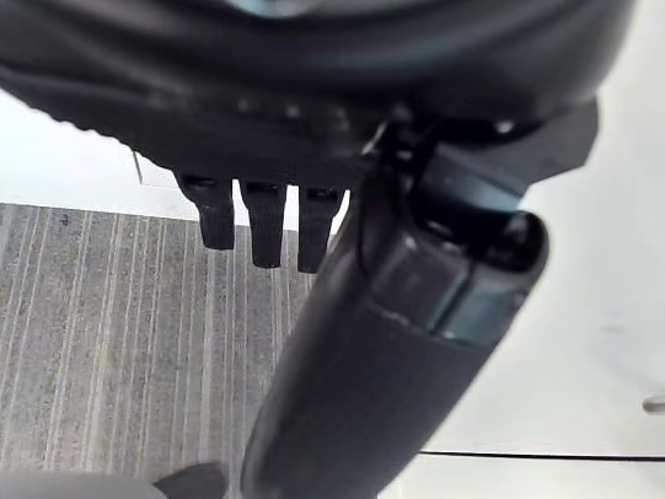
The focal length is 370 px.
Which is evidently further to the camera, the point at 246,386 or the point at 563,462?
the point at 246,386

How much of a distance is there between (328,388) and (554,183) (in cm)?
28.1

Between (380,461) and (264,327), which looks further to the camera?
(264,327)

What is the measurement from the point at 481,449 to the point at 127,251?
633 mm

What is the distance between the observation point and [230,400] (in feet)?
1.947

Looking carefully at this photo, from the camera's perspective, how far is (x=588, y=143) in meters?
0.067

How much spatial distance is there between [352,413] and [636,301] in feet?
0.749

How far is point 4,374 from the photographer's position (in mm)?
541

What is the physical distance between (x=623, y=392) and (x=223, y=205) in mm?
247

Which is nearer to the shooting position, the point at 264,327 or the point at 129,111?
the point at 129,111

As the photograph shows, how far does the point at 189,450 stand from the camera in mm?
547

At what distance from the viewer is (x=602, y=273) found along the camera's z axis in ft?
0.773

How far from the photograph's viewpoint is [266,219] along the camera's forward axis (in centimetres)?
13.3

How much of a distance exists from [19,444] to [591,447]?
689 mm

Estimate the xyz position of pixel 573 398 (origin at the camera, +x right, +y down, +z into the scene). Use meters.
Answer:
(0.166, 0.103, 0.248)

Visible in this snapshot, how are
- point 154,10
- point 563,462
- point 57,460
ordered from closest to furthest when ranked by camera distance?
point 154,10
point 563,462
point 57,460

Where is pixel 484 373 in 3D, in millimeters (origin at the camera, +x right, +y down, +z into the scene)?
(146, 118, 348)

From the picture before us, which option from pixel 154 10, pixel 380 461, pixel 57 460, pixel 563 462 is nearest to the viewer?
pixel 154 10

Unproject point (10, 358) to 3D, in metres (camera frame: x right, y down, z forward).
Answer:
(-0.487, 0.165, 0.553)

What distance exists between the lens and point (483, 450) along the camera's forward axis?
0.344m

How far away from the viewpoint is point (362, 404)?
0.203ft

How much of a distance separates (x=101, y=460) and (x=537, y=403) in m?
0.584

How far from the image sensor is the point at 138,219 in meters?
0.700
